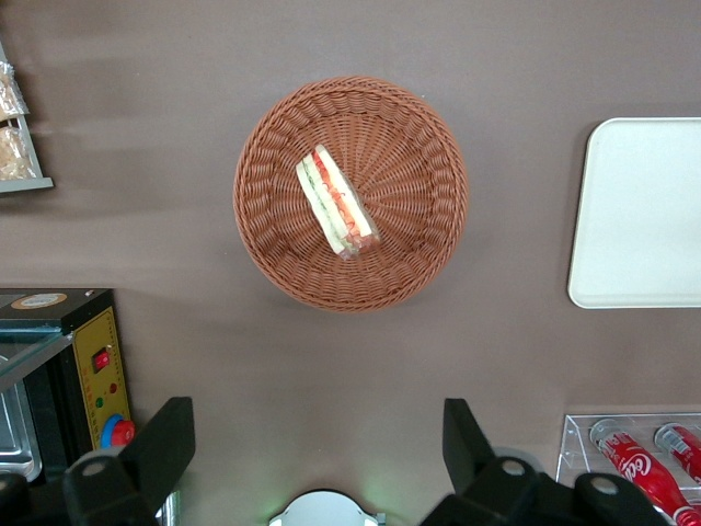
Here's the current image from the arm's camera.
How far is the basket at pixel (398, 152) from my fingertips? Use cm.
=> Approx. 44.6 cm.
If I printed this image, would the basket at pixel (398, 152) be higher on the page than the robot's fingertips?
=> Yes.
